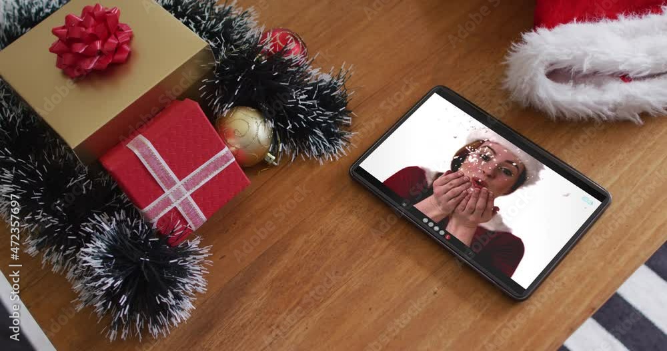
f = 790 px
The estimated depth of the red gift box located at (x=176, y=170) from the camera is 80.7 centimeters.
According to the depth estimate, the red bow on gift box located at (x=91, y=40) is 77.9 centimeters from the camera.
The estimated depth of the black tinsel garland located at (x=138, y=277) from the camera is 78.5 centimeters.
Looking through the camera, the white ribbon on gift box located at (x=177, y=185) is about 81.0 centimeters away.
